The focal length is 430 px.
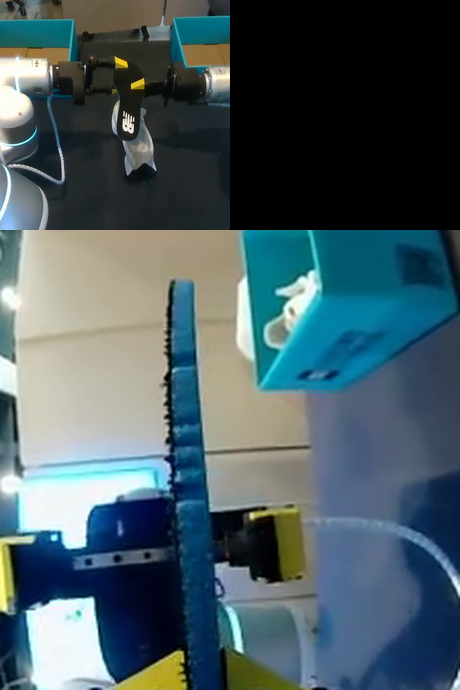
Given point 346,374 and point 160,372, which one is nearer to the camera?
point 346,374

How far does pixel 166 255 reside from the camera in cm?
198.4

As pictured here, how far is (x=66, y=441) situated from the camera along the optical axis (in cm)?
194.6

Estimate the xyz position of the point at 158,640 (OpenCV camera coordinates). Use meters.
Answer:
(-0.037, 0.093, 0.208)

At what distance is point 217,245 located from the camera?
200.5 cm

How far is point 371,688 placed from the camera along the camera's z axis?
1.952 ft

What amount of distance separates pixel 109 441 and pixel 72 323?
2.066 feet

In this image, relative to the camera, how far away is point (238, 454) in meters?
2.033

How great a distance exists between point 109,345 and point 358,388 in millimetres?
1606

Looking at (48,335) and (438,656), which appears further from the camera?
(48,335)

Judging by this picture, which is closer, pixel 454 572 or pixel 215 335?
pixel 454 572

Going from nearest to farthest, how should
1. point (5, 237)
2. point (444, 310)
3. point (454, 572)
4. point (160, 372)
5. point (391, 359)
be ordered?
point (444, 310) < point (454, 572) < point (391, 359) < point (160, 372) < point (5, 237)

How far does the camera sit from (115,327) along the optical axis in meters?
1.965

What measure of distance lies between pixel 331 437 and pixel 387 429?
231mm

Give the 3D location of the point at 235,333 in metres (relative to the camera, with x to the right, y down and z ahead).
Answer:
(0.033, -0.612, 2.018)

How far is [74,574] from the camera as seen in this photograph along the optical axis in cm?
20.4

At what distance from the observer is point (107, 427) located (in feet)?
6.433

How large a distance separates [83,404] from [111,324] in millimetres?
413

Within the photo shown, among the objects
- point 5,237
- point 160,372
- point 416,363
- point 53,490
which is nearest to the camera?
point 416,363

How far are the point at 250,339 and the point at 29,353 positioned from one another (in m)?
1.082

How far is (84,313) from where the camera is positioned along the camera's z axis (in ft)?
6.409

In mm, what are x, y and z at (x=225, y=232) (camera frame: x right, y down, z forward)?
(-9, -1175, 2009)

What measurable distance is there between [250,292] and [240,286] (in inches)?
52.03
